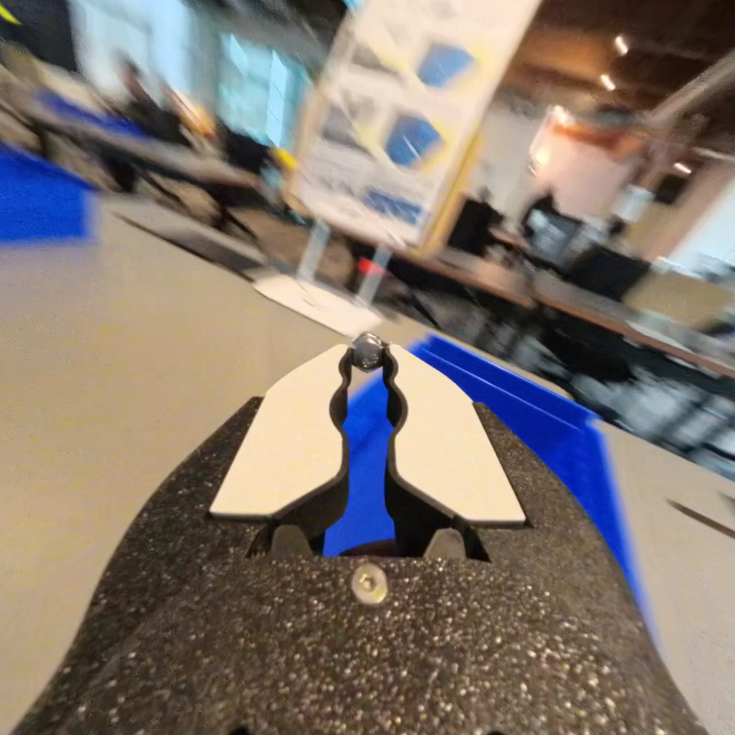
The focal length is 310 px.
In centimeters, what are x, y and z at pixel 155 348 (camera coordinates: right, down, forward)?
(-26.6, -2.3, 38.7)

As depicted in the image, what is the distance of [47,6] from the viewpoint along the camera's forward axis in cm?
386.0

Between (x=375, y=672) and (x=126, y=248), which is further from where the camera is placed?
(x=126, y=248)

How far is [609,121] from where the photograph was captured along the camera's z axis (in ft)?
15.296

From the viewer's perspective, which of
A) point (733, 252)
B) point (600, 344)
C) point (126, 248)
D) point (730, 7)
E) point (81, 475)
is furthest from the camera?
point (733, 252)

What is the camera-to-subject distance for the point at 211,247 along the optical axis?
2.390 feet

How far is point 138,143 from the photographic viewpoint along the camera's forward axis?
249.1cm

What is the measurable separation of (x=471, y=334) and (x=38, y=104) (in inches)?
169.79

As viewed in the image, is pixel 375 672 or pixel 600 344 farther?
pixel 600 344

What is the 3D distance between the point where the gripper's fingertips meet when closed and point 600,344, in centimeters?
182.0

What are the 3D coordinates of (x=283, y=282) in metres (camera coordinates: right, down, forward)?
(-0.180, -0.182, 0.663)

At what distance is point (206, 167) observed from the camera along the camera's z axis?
2.457 meters

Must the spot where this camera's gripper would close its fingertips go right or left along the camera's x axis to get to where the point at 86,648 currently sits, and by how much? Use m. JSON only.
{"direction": "left", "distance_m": 0.040}

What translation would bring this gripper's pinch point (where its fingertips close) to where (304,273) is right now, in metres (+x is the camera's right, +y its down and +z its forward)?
(-0.135, -0.190, 0.514)

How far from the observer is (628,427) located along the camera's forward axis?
2.155 metres

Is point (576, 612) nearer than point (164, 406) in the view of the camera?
Yes

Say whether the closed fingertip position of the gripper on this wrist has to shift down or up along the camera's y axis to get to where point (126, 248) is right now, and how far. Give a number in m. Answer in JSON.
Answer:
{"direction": "up", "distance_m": 0.220}

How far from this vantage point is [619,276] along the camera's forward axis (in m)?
1.983

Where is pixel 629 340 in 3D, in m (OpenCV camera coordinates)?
(1.339, -0.138, 1.576)

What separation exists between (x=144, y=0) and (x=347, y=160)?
7370mm

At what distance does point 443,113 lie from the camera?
51.1 cm

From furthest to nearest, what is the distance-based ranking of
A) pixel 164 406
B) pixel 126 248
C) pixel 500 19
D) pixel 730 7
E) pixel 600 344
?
pixel 730 7
pixel 600 344
pixel 126 248
pixel 500 19
pixel 164 406

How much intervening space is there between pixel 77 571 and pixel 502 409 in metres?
0.410

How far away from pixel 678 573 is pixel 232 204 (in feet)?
11.398

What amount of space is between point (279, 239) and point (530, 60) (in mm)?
4701

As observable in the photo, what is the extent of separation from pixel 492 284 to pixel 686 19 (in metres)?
4.541

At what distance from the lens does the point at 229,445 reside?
0.077 meters
